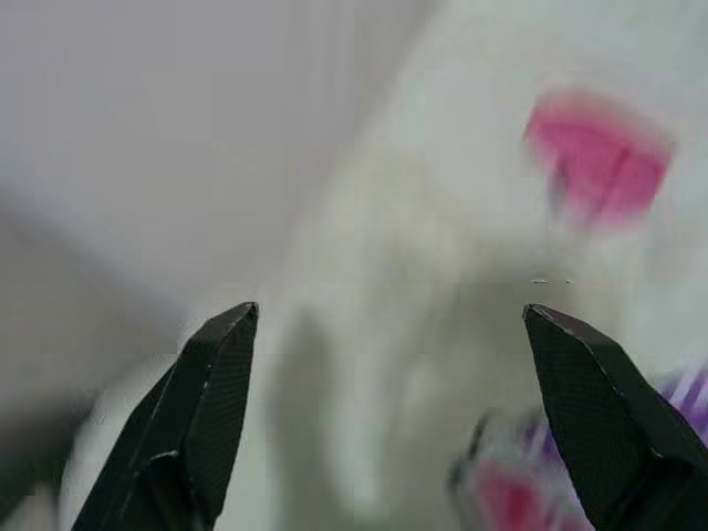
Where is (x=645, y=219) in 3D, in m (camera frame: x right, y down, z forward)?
(0.119, -0.017, 0.182)

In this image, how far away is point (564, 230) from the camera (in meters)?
0.187

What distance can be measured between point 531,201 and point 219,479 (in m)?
0.166

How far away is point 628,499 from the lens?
0.239 feet

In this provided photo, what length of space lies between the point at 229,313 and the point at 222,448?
3.4 cm

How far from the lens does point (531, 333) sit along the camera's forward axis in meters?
0.115

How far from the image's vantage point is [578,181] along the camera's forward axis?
0.195 metres

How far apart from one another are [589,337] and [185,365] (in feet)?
0.258

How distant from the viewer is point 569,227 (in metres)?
0.187

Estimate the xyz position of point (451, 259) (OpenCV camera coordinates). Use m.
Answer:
(0.042, -0.001, 0.192)

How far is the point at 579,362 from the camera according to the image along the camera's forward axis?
8.9cm

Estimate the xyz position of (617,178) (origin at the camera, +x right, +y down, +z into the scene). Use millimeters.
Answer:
(114, -36, 193)

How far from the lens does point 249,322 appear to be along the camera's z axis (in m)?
0.108

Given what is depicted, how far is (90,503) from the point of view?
6.3 cm

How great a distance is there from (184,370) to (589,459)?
0.078m

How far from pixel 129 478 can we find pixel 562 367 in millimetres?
84

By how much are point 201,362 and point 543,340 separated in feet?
0.254

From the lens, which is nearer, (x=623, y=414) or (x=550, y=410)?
(x=623, y=414)

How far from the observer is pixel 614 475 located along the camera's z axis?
3.03 inches
